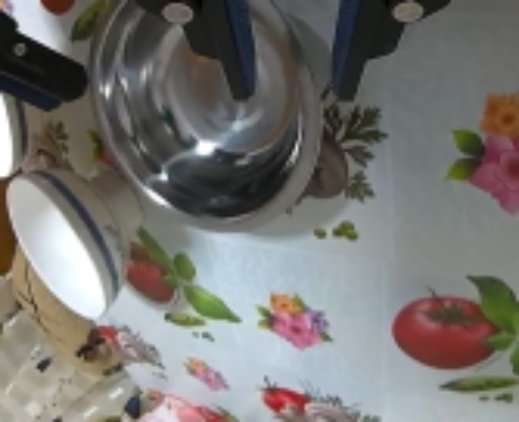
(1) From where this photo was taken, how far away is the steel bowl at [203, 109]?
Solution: 20.1 centimeters.
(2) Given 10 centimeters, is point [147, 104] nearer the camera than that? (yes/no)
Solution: No.
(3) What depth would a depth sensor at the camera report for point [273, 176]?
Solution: 17.7 centimeters.
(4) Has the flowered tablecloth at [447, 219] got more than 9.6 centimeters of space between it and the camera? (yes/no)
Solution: Yes.
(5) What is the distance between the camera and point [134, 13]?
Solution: 16.9 centimeters.
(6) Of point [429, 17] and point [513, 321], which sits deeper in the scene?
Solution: Point [513, 321].
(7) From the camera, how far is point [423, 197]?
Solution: 17.8 centimeters.
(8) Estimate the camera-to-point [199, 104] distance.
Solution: 20.1 centimeters.
